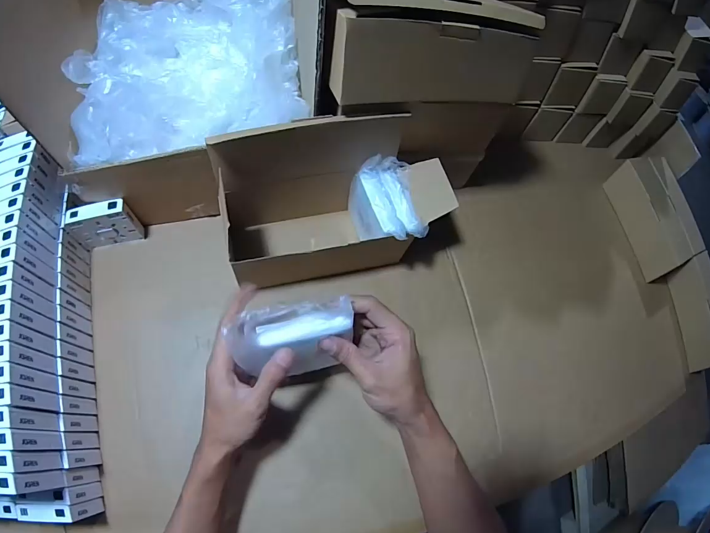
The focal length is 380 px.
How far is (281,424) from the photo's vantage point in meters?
0.419

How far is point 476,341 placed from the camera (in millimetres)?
496

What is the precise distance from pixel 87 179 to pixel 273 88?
0.251 metres

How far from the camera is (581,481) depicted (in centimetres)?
107.9

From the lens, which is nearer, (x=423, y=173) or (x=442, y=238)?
(x=423, y=173)

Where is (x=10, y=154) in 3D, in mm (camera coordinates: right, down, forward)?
(-413, -156, 313)

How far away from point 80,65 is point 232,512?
1.907ft

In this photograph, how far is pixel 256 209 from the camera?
47.5 centimetres

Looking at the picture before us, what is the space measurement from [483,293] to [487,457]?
0.224m

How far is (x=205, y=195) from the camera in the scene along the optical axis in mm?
459

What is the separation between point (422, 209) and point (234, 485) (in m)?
0.391

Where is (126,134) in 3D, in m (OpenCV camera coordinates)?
(-0.247, -0.156, 0.354)

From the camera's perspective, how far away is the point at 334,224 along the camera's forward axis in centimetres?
52.0

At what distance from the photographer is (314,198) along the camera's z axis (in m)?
0.487

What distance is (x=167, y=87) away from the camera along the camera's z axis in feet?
1.133

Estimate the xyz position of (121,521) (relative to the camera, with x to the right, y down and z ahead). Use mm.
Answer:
(-283, 330, 338)

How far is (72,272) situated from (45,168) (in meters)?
0.144

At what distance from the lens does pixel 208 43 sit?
15.51 inches

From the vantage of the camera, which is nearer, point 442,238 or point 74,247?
point 74,247

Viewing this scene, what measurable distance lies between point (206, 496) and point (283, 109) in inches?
16.32
